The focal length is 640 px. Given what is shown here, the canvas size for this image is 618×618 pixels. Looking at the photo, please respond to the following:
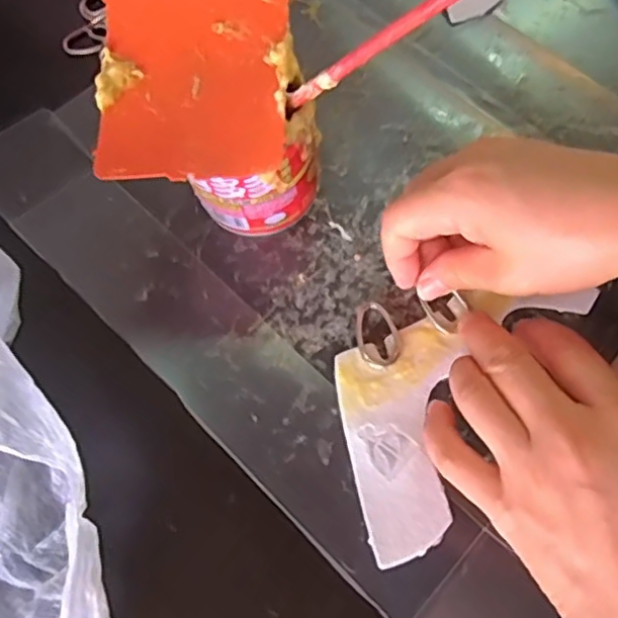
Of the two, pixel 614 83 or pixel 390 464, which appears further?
pixel 614 83

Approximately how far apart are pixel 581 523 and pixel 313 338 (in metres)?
0.145

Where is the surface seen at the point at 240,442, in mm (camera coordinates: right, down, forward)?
(-30, 59, 290)

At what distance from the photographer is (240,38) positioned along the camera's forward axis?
11.11 inches

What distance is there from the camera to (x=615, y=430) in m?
0.219

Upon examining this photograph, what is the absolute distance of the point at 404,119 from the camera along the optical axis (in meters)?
0.340

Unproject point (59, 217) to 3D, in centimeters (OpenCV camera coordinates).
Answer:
(-12.8, -4.7, 33.5)

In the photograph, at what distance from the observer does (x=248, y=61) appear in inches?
10.98

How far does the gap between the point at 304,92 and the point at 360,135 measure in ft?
0.279

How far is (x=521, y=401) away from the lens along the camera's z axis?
0.787ft

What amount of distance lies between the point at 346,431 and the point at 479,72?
209 mm

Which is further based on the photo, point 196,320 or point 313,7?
point 313,7

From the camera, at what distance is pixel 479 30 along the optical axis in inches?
13.86

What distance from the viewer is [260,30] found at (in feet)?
0.922

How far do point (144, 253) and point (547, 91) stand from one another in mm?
232

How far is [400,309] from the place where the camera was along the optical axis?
0.313 meters

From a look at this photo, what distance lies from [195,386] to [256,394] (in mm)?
28

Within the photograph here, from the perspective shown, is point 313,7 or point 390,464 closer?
point 390,464

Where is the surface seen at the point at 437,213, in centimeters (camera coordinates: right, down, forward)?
(5.3, -3.9, 25.9)

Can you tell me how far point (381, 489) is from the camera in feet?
0.926

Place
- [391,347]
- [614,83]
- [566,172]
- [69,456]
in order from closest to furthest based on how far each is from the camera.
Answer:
[566,172], [69,456], [391,347], [614,83]

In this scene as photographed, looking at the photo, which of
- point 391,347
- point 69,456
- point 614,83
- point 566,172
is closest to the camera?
point 566,172

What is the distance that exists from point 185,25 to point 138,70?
0.029 m
